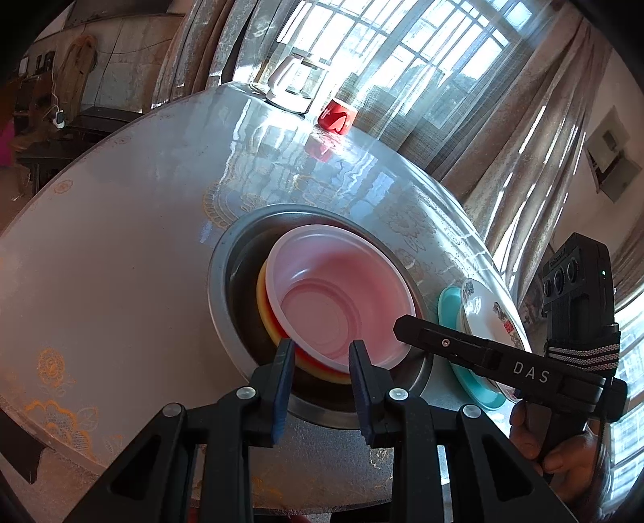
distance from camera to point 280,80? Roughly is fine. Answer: 46 centimetres
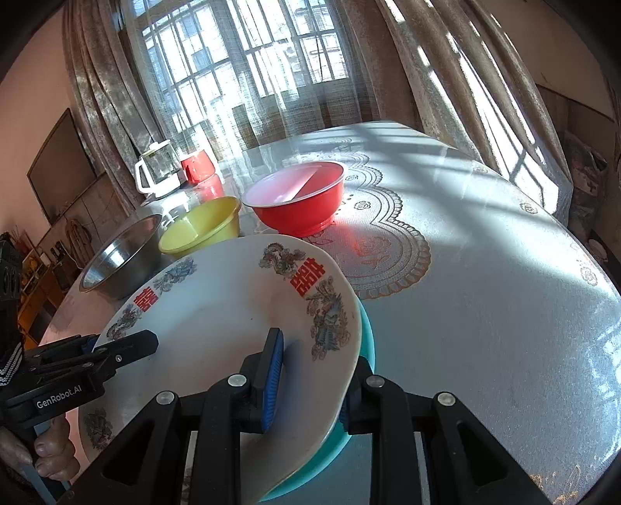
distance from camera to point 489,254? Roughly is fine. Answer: 17 centimetres
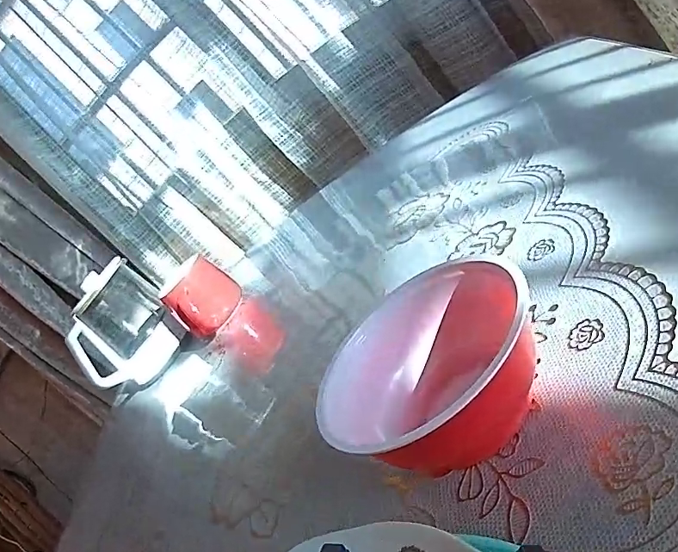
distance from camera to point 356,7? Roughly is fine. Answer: 98 centimetres
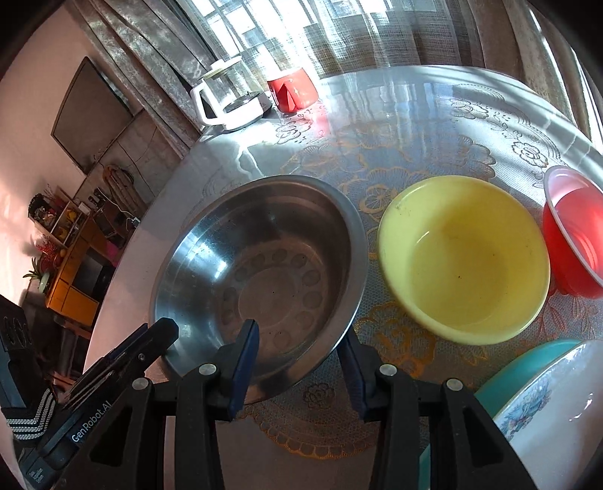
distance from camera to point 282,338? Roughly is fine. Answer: 16 centimetres
